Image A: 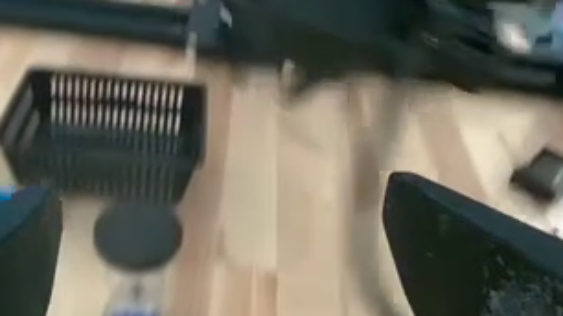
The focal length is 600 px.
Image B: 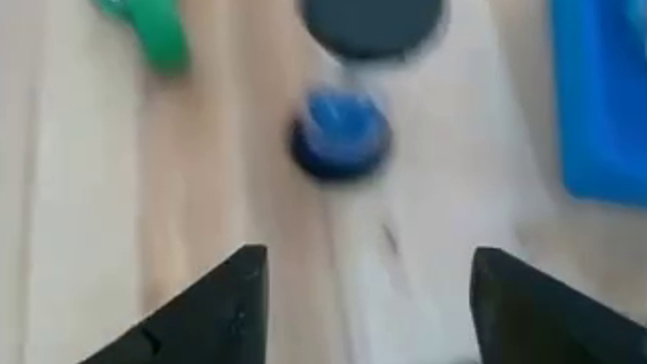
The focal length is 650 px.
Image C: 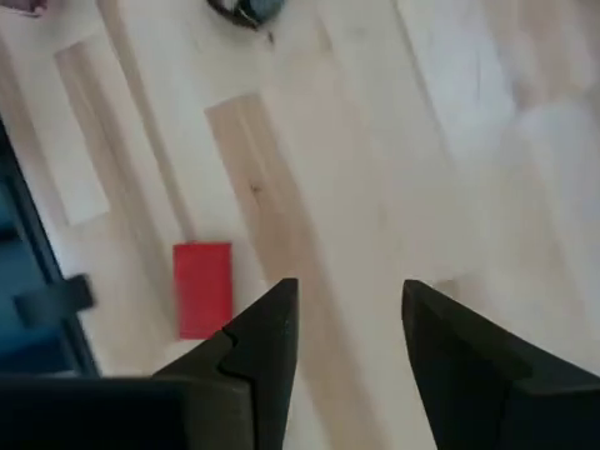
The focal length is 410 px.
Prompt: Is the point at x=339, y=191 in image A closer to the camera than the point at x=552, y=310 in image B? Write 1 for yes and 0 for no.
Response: 0

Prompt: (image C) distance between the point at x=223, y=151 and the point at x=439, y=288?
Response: 160 mm

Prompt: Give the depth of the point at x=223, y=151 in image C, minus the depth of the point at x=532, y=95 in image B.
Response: -43 mm

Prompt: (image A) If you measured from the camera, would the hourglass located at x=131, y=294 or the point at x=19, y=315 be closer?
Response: the point at x=19, y=315

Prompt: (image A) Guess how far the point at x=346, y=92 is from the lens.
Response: 636 mm

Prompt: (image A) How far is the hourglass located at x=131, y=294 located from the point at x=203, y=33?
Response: 371 mm

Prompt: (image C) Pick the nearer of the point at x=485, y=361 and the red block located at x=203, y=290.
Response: the point at x=485, y=361

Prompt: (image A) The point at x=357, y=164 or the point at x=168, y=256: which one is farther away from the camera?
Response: the point at x=357, y=164

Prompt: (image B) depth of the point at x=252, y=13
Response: 312 mm

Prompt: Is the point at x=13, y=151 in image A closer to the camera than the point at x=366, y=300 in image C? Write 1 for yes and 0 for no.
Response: 0

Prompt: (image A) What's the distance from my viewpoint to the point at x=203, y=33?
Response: 637 mm

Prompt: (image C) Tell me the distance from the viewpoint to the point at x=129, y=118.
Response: 271 mm

